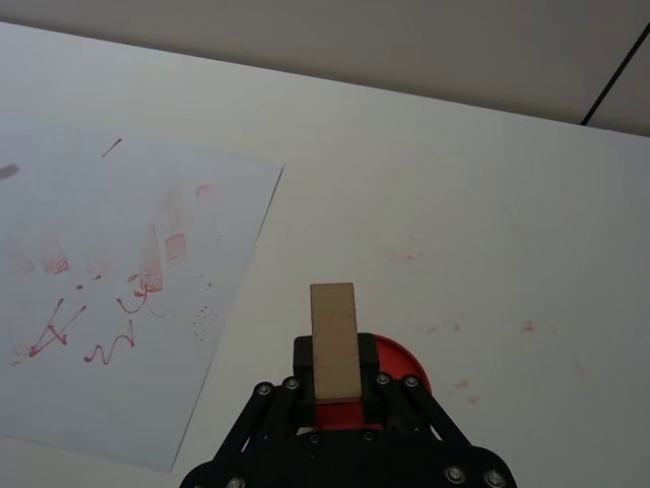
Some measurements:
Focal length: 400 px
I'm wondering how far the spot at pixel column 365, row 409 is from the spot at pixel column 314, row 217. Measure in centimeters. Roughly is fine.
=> 15
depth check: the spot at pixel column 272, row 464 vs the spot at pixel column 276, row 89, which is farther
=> spot at pixel column 276, row 89
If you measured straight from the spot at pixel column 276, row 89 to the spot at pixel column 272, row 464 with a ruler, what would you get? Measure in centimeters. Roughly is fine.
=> 30
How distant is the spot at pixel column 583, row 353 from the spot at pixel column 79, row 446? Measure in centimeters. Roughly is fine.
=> 28
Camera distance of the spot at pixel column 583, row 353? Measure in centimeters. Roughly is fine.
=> 23
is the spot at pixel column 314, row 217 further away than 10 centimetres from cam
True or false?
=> True.
